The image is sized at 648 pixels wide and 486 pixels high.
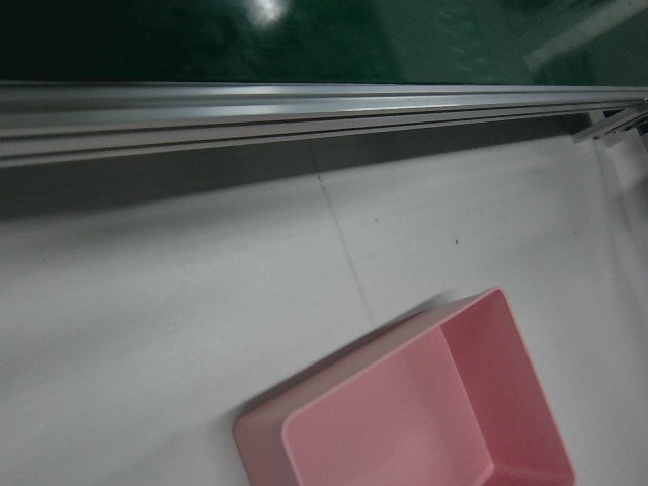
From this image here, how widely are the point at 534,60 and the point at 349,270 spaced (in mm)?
321

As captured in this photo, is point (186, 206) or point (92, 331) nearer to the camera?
point (92, 331)

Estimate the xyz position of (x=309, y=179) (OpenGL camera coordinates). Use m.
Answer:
(-0.019, 0.074, -0.547)

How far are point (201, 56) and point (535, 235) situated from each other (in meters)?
0.71

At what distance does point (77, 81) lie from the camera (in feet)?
0.69

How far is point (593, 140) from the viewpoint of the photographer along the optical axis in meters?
1.11

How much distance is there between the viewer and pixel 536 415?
542mm

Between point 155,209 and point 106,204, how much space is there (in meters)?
0.04

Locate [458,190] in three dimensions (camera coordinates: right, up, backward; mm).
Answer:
(204, 80, -717)

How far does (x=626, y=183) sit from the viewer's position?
3.827 ft

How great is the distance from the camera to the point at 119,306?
1.265ft

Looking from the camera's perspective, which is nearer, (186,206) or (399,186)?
(186,206)

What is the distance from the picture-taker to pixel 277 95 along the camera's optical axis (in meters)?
0.28

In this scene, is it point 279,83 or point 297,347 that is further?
point 297,347

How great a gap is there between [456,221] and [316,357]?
12.93 inches

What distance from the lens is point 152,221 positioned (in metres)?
0.42

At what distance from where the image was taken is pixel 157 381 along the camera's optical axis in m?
0.39
